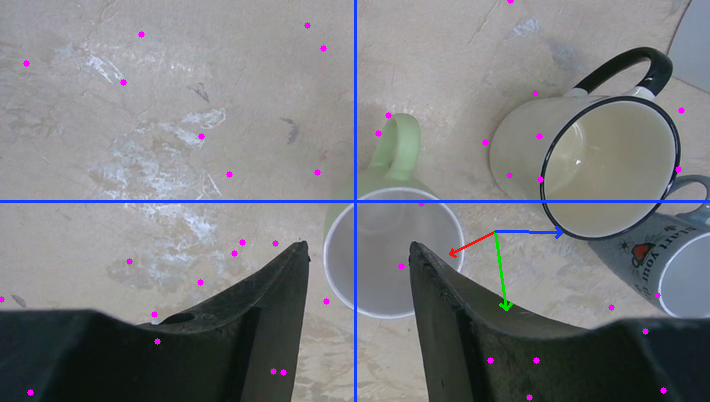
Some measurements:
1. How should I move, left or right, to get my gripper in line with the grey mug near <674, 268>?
right
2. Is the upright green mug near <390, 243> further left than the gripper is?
no
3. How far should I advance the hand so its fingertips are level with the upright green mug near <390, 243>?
about 99 mm
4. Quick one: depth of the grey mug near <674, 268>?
about 243 mm
